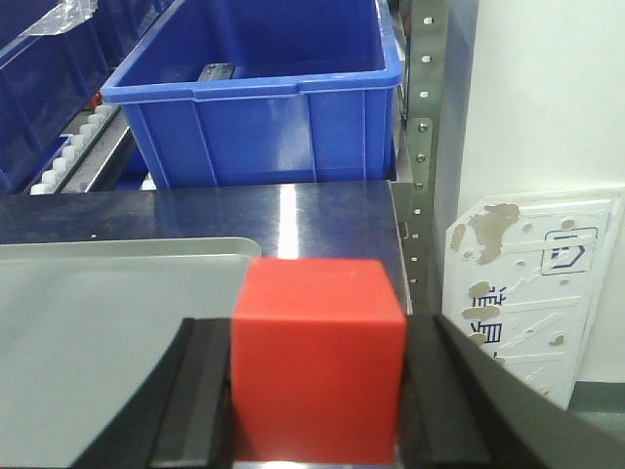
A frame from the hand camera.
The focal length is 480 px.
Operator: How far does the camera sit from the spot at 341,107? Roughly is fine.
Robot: Roughly 56 centimetres
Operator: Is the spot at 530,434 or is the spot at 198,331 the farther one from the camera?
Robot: The spot at 198,331
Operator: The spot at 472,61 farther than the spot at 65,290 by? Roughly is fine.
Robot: Roughly 27 centimetres
